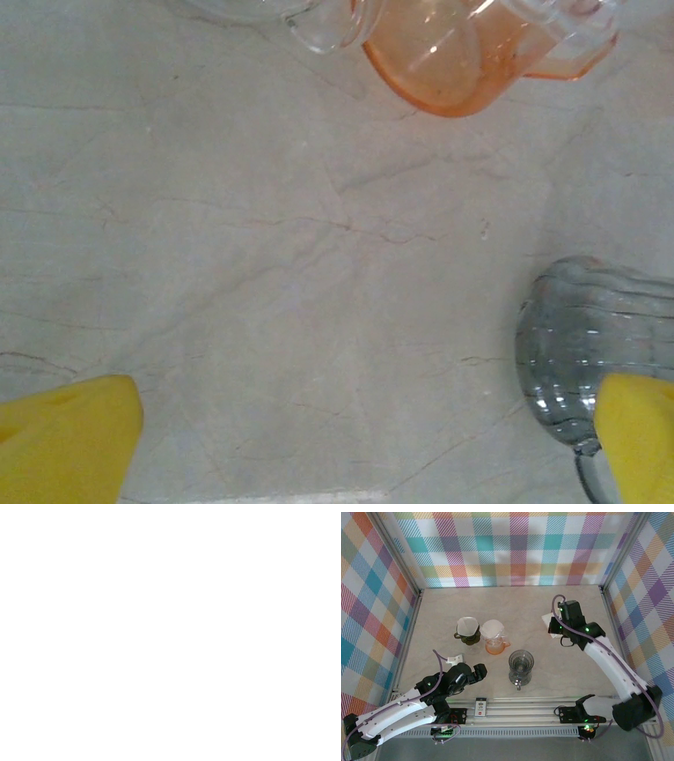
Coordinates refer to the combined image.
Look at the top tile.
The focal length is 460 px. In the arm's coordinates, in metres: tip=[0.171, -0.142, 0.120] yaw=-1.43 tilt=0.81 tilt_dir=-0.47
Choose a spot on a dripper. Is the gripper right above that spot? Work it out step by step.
Dripper: at (446, 47)
Going straight down, the gripper lands at: (229, 357)
Gap right in the picture: about 0.116 m
Gap up in the picture: about 0.168 m
Picture right, in the arm's axes = (cos(yaw), sin(yaw)) = (cos(-1.43), sin(-1.43)) = (0.140, -0.990)
Picture up, in the arm's axes = (-sin(yaw), cos(yaw)) = (0.990, 0.140)
Move = gap right * picture right + gap up * picture up = 0.116 * (0.140, -0.990) + 0.168 * (0.990, 0.140) = (0.183, -0.091) m
Target = tip + move = (0.171, -0.142) + (0.183, -0.091) = (0.354, -0.233) m
Length of the move = sqrt(0.183^2 + (-0.091)^2) = 0.204 m
Lined up (within 0.02 m)? 0.204 >= 0.02, so no
